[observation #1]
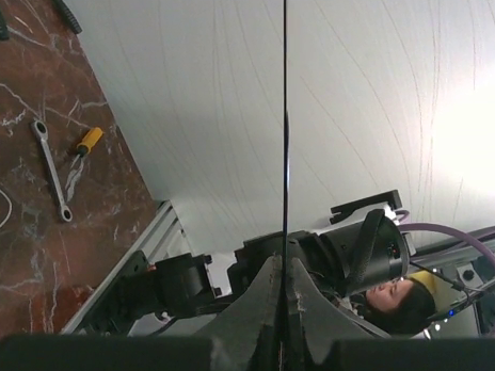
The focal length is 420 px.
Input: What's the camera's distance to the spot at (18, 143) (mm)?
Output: 533
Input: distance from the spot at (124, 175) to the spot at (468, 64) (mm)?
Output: 660
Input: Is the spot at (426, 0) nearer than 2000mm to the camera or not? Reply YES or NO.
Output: YES
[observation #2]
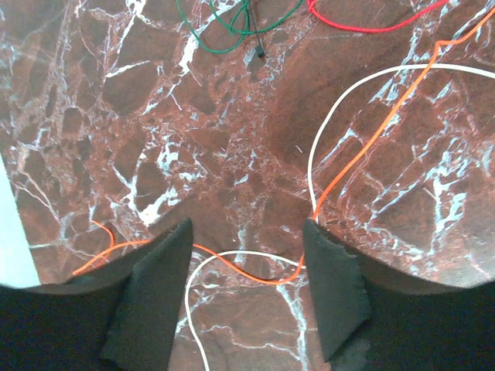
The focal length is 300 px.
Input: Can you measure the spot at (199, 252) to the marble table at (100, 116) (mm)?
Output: 177
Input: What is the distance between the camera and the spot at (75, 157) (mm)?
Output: 328
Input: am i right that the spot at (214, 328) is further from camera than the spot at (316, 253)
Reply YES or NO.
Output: YES
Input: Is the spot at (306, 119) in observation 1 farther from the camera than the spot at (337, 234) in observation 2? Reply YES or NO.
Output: YES
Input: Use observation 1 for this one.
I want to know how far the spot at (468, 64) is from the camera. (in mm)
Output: 752
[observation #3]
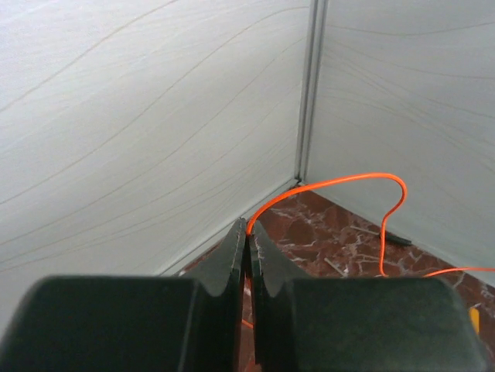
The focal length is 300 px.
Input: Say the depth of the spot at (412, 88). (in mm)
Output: 617
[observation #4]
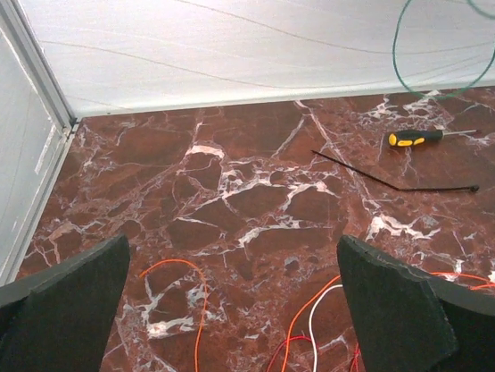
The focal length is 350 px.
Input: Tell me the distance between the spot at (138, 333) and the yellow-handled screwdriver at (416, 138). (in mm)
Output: 469
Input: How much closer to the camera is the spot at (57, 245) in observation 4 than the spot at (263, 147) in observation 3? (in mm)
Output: 322
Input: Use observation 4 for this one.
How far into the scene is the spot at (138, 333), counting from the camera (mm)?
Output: 367
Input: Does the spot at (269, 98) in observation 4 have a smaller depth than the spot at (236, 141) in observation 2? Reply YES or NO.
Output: NO
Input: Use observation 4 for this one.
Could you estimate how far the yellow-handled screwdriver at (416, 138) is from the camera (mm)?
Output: 536
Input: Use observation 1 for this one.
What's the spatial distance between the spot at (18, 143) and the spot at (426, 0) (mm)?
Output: 684
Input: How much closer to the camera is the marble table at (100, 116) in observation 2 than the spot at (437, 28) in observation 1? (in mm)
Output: 426
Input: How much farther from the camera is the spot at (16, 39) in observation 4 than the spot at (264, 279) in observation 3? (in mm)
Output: 460
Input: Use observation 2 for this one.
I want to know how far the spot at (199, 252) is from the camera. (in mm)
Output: 267
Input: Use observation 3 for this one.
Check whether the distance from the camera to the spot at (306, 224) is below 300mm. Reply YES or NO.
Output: NO
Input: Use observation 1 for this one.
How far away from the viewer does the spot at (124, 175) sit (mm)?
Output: 757
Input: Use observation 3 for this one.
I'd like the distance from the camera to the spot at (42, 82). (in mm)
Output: 364
